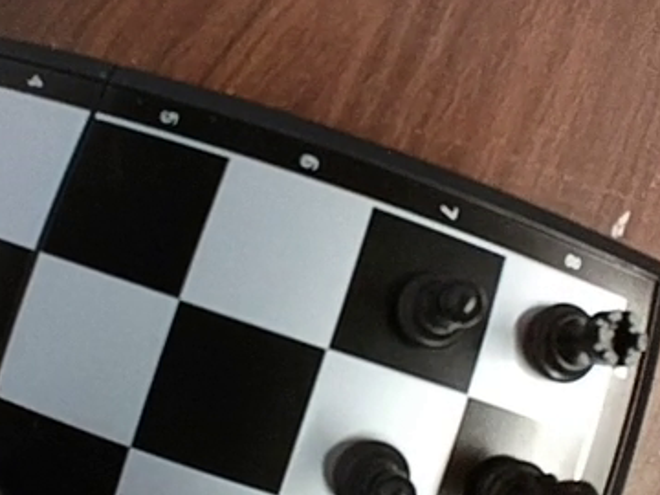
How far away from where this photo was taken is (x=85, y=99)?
4.99 inches

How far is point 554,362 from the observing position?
4.86 inches

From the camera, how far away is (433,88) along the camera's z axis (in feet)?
0.51

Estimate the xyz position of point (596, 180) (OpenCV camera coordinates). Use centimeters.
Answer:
(7.3, -1.9, 15.8)

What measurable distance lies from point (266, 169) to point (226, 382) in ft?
0.15

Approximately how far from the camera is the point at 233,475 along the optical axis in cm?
11.5

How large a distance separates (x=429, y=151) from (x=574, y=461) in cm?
8.1

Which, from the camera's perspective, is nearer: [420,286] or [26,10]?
[420,286]

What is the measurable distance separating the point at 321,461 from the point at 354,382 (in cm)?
1.7

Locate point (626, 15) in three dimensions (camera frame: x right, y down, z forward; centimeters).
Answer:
(9.3, -7.4, 17.2)

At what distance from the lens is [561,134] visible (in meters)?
0.16

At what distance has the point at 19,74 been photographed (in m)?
0.13

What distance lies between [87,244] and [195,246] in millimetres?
23

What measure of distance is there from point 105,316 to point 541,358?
9.2cm

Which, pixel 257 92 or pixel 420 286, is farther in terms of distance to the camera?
pixel 257 92

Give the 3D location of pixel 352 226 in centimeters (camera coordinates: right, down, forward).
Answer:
(0.5, -0.4, 12.9)

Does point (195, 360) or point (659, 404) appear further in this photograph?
point (659, 404)

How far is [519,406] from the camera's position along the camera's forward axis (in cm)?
12.6

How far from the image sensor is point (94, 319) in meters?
0.12

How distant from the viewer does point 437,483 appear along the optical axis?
4.75 inches
